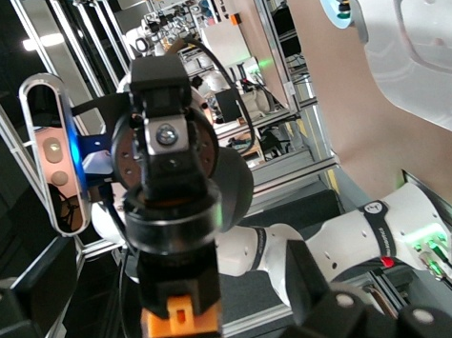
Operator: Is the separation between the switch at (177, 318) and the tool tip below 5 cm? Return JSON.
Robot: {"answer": true}
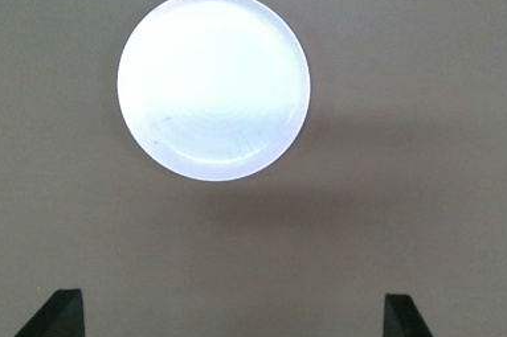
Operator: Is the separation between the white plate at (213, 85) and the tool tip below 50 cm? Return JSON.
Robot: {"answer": true}
